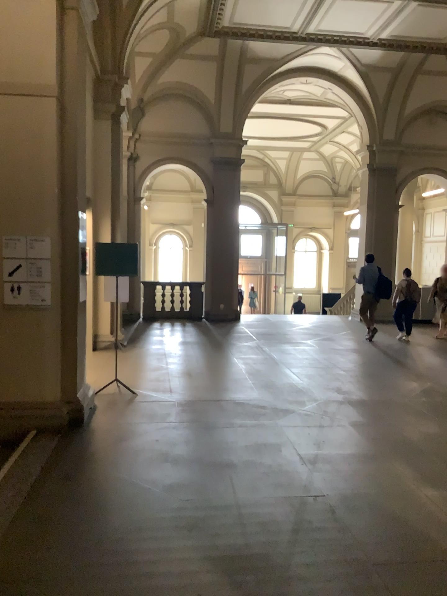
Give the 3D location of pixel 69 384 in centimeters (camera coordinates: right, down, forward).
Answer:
(-150, 91, 490)

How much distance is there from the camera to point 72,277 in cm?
484

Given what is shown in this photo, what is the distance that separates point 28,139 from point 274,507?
3.79m

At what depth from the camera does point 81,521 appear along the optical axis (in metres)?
3.08

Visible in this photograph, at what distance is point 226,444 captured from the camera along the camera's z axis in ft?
14.4

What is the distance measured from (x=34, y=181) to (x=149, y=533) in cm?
324

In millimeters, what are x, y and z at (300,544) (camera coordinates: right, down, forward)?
(450, 1466, 2885)

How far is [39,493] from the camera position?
11.3 ft

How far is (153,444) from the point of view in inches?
171

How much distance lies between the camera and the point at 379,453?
4.27 m

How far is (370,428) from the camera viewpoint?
4.88 meters

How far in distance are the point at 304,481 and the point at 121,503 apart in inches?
52.8

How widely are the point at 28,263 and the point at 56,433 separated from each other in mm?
1597

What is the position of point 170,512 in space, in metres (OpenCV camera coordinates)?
(-0.34, 1.42, 3.20)

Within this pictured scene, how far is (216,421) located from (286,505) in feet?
5.65

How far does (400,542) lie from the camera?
2943 mm

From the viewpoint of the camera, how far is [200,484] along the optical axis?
361 centimetres
